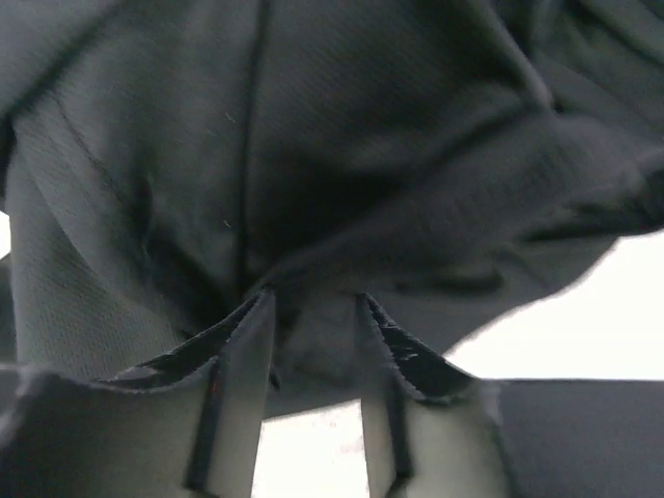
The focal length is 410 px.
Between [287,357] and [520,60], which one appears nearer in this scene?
[520,60]

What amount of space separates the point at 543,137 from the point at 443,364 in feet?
0.230

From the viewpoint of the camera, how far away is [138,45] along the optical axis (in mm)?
103

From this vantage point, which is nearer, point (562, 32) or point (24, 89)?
point (24, 89)

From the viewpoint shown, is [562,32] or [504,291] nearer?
[562,32]

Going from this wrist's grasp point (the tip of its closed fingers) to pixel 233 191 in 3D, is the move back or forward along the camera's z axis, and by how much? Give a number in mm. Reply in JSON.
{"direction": "back", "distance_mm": 19}

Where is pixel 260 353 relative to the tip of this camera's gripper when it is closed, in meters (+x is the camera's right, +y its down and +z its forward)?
(-0.014, 0.012, -0.032)

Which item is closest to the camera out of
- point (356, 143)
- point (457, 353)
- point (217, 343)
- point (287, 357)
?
point (217, 343)

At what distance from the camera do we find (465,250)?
0.415 ft

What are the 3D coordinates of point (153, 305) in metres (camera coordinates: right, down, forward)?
(-0.060, 0.018, 0.136)

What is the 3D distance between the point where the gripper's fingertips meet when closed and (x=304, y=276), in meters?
0.010

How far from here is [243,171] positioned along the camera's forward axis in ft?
0.415

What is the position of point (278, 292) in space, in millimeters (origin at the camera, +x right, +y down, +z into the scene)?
(-19, 15, 151)

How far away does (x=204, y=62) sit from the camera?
10.7 centimetres

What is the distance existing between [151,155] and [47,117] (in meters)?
0.028

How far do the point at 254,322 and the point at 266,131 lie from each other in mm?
55

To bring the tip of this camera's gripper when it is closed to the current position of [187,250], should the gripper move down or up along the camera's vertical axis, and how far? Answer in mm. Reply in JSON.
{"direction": "up", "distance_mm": 18}

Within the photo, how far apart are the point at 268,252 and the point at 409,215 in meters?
0.052

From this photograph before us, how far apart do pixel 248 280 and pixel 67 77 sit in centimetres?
8.3

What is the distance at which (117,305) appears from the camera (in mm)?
136

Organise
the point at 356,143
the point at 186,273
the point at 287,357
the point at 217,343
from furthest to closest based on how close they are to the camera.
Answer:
the point at 287,357, the point at 186,273, the point at 356,143, the point at 217,343

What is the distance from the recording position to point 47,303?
0.425 ft

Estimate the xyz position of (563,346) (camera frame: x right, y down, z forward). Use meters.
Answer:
(0.135, 0.055, 0.234)

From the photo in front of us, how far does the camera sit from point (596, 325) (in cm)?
23.2

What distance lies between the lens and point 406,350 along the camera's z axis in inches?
3.58

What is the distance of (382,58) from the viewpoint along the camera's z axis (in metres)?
0.106
